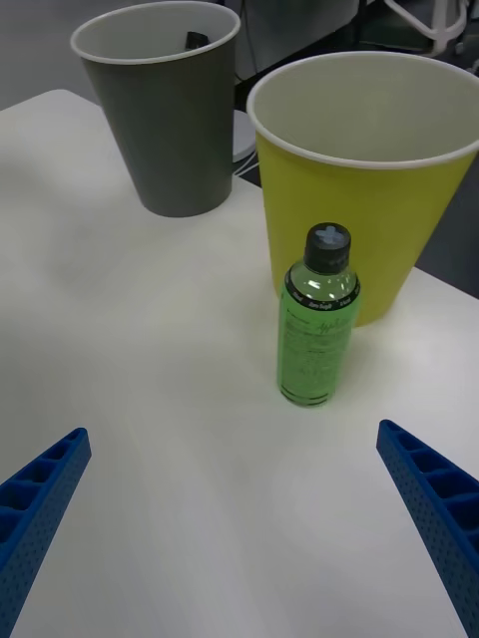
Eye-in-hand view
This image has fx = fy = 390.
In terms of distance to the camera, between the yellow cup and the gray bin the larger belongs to the gray bin.
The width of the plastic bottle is 5.8 cm.
